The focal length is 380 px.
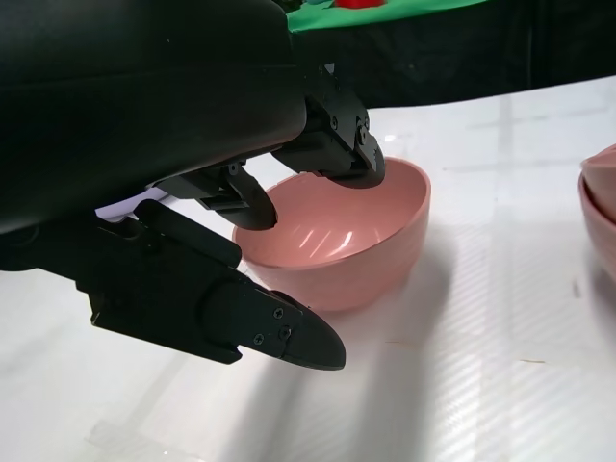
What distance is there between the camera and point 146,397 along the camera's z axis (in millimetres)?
217

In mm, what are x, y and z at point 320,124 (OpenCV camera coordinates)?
(2, -34, 120)

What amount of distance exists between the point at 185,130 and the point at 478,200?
258 millimetres

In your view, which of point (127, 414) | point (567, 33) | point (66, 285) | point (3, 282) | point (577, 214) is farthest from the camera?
point (567, 33)

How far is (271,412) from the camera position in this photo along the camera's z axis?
0.606 feet

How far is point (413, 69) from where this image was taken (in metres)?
0.728

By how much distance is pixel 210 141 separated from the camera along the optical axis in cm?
7.0

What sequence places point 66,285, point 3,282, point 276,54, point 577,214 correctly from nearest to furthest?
point 276,54 < point 577,214 < point 66,285 < point 3,282

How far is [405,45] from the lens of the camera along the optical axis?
0.706 metres

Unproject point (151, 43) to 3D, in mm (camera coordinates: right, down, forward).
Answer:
(-26, -30, 60)

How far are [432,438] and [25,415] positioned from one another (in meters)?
0.243

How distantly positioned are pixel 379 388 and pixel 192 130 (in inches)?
6.04

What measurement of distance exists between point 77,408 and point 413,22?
2.402ft

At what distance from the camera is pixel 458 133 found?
0.386 metres

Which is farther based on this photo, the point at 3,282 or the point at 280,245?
the point at 3,282

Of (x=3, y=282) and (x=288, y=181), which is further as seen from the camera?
(x=3, y=282)

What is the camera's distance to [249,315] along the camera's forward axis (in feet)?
0.353

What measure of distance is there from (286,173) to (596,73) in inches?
22.07

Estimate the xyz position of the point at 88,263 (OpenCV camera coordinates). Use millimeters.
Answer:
(-47, 7, 80)

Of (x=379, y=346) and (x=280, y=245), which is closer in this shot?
(x=379, y=346)

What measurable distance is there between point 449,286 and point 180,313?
16.6 cm

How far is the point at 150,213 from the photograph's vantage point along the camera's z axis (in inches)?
3.86

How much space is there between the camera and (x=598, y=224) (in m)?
0.158
